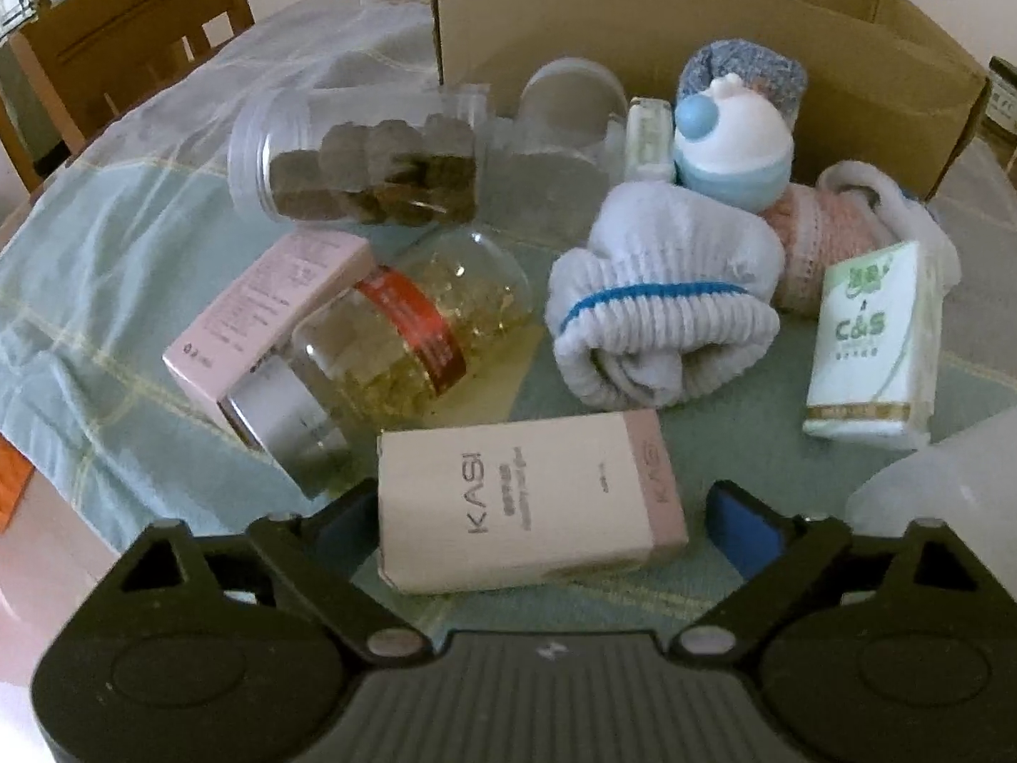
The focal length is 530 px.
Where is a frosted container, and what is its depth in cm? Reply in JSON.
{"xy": [978, 501], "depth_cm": 11.1}
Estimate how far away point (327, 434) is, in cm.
12.7
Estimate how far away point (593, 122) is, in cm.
22.9
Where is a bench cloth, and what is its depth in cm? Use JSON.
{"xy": [736, 408], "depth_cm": 17.6}
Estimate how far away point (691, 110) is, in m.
0.16
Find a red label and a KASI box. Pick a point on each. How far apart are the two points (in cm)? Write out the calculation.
Red label: pixel (422, 332), depth ≈ 14.1 cm
KASI box: pixel (528, 499), depth ≈ 12.8 cm
Offset in the image plane ≈ 5.1 cm
Depth offset = 14.1 - 12.8 = 1.3 cm
Distance = √(offset in the image plane² + depth offset²) = √(5.1² + 1.3²) = 5.3 cm
